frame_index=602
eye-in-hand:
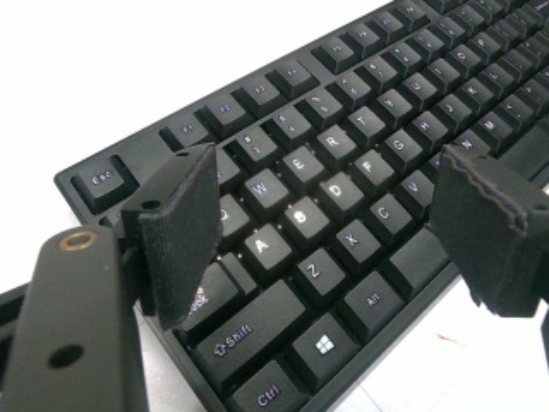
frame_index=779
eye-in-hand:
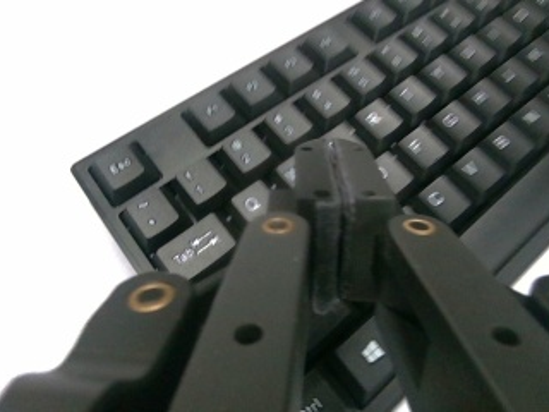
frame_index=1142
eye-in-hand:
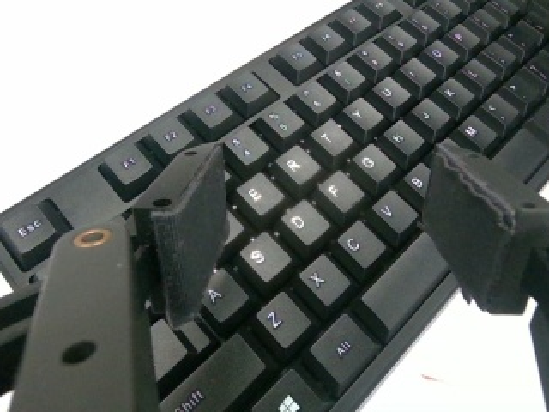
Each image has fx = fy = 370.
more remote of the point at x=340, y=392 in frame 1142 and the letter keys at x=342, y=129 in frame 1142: the letter keys at x=342, y=129 in frame 1142
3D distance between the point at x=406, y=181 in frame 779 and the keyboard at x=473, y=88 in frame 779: 53 mm
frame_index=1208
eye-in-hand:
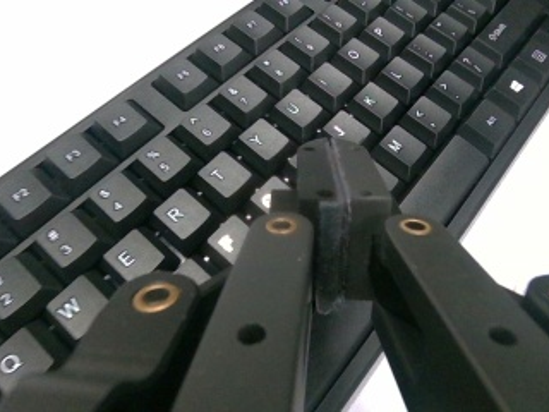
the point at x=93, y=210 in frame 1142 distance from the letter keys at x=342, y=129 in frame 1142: 99 mm
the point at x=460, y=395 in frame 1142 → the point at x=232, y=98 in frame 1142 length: 143 mm
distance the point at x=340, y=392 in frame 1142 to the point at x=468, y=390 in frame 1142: 52 mm
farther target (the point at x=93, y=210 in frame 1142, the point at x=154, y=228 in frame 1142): the point at x=93, y=210 in frame 1142
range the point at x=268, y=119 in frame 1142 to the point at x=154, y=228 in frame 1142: 86 mm
